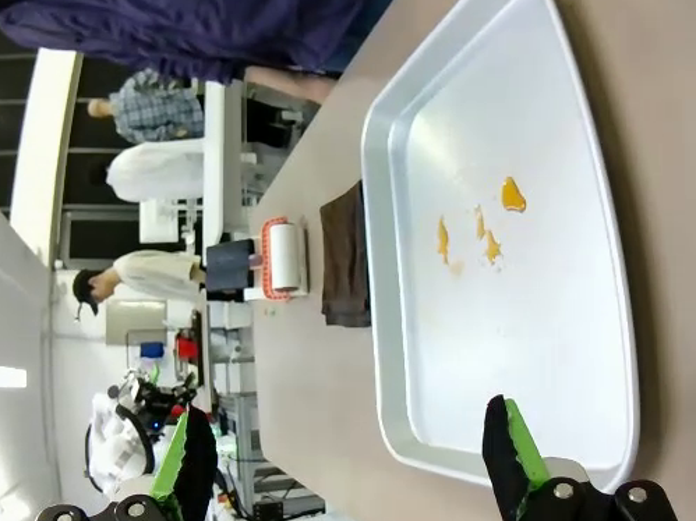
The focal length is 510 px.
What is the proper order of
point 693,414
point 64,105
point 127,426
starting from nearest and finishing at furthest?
point 693,414, point 127,426, point 64,105

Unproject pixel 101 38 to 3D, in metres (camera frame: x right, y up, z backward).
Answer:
(-0.373, 0.341, -0.662)

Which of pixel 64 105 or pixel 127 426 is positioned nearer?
pixel 127 426

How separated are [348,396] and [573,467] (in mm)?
566

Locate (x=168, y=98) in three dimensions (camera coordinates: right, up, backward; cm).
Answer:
(-129.0, 117.7, -340.0)

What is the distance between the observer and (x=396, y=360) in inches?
19.42

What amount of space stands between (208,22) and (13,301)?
4232mm

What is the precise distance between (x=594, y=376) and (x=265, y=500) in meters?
2.421

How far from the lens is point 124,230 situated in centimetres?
541.0

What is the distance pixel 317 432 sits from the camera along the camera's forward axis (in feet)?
2.540

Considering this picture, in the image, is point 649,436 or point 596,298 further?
point 596,298

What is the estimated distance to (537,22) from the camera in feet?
1.029

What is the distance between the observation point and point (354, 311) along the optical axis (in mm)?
604

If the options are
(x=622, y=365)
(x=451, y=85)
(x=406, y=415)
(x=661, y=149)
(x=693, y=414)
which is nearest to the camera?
(x=693, y=414)

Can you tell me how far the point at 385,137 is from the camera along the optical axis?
53.2 cm

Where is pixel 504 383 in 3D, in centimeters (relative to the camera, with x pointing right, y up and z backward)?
(11.6, -9.1, -35.7)

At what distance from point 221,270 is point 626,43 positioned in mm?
722

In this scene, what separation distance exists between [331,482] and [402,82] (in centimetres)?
56.1

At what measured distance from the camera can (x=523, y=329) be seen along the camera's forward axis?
13.32 inches

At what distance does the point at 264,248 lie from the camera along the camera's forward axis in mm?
833

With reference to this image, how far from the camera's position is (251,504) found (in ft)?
7.467

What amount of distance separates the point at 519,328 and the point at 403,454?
0.562 feet

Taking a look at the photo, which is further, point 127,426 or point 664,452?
point 127,426
